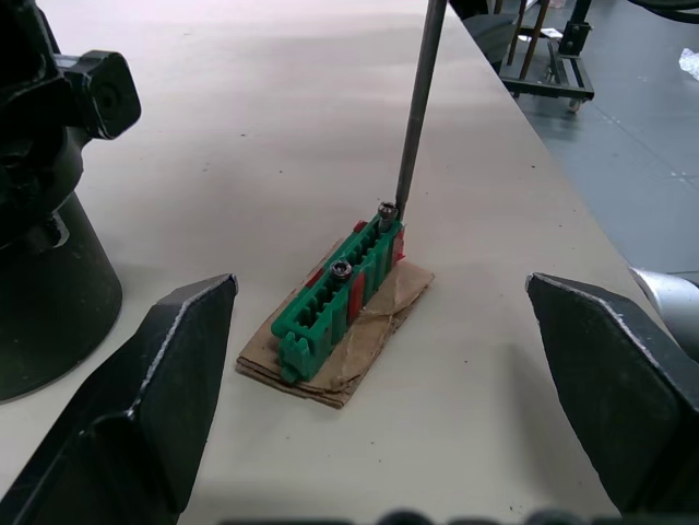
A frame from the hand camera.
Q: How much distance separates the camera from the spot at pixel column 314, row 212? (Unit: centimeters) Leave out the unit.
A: 14.6
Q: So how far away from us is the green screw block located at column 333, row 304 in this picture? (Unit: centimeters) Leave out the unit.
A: 9.8
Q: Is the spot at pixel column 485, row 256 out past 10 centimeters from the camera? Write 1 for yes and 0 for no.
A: 1
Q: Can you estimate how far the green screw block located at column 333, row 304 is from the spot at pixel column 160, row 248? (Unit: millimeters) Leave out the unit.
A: 65
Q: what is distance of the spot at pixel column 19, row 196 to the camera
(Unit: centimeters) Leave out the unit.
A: 7.3
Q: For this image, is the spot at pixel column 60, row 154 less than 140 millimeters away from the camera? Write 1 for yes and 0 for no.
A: 1
